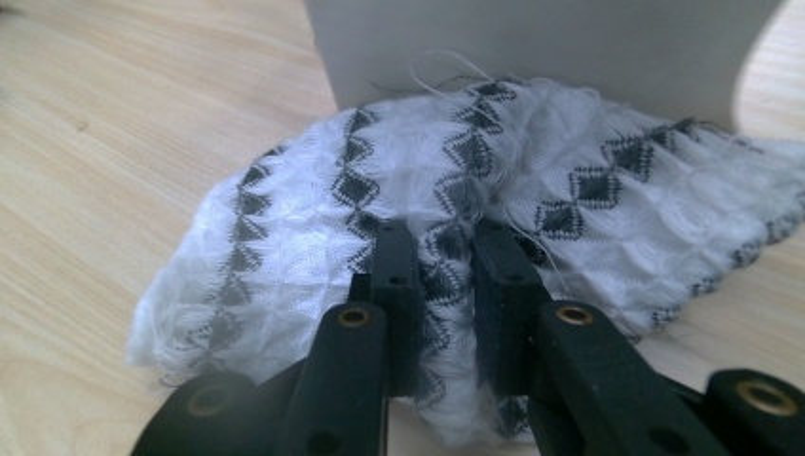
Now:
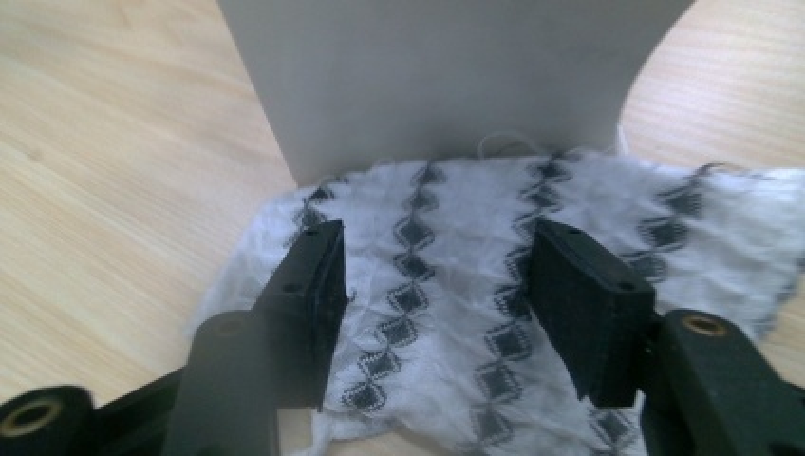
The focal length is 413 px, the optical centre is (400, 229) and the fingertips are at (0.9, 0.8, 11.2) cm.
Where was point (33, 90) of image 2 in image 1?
[77, 60]
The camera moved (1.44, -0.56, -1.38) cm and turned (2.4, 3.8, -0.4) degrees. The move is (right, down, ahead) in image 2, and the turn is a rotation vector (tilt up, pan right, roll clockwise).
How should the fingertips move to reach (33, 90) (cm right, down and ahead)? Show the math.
Match in image 1: (77, 60)
Lens distortion: small
Without the rotation = (77, 60) rotated by (-2.4, -3.8, 0.4) degrees = (38, 69)
Disparity in y = 69 - 90 = -21 px
Pixels from centre = 69 - 229 = -160 px
Depth = (focal length * move down - pixels from centre * move ahead) / disparity = (413 * (-0.56) - (-160) * (-1.38)) / (-21) = (-231.28 - 220.8) / (-21) = -452.08 / (-21) = 21.5 cm
Right of the camera ≈ -19.3 cm
Down from the camera ≈ -7.3 cm
Offset = (right, down, depth) - fingertips = (-19.3, -7.3, 21.5) - (0.9, 0.8, 11.2) = (-20.2, -8.1, 10.3) cm
Between the fingers? no
